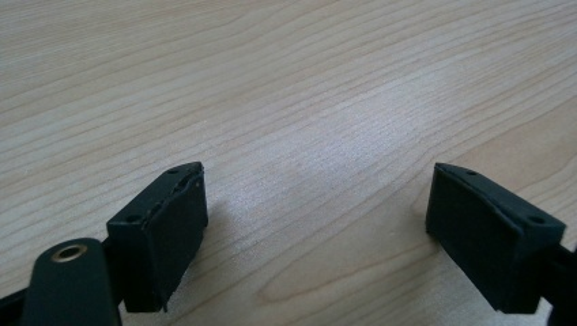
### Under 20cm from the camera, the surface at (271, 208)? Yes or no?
yes

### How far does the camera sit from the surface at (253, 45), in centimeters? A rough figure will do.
14cm

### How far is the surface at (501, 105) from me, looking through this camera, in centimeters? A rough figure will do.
13cm

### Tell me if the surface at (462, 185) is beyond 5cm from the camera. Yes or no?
yes

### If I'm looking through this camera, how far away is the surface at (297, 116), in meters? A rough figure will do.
0.12m

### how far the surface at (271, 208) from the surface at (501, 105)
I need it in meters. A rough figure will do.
0.11m

